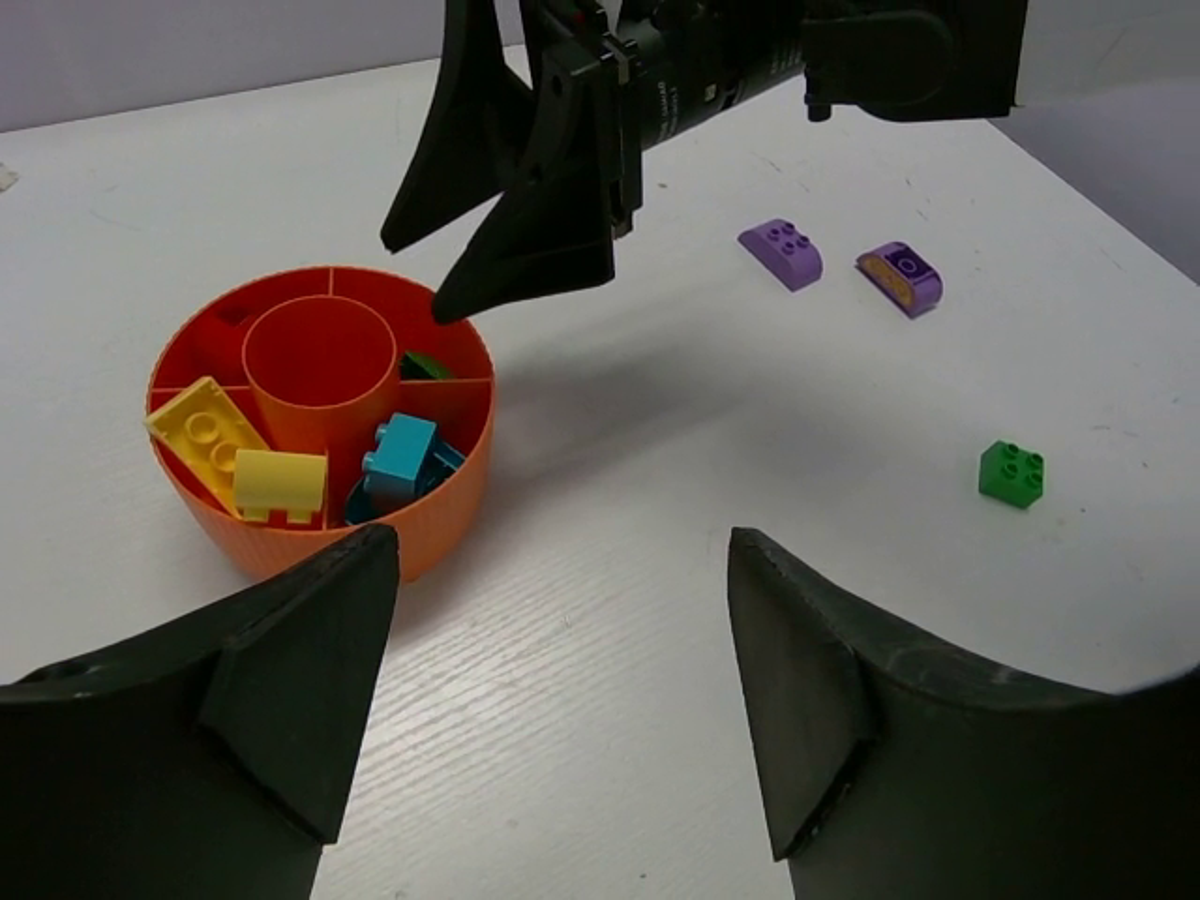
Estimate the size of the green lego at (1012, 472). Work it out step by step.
True size ≈ 3.7 cm
Opposite edges: (1002, 501), (1022, 448)
Apparent size = √((1022 - 1002)² + (501 - 448)²) = 57 px
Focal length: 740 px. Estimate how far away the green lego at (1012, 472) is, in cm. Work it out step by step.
Depth = focal length · true size / apparent size = 740 · 3.7 / 57 = 48.0 cm
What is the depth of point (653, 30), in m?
0.28
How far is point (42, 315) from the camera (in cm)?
43.6
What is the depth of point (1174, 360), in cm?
57.8
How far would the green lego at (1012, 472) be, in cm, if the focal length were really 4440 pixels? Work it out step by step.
Depth = focal length · true size / apparent size = 4440 · 3.7 / 57 = 288.2 cm
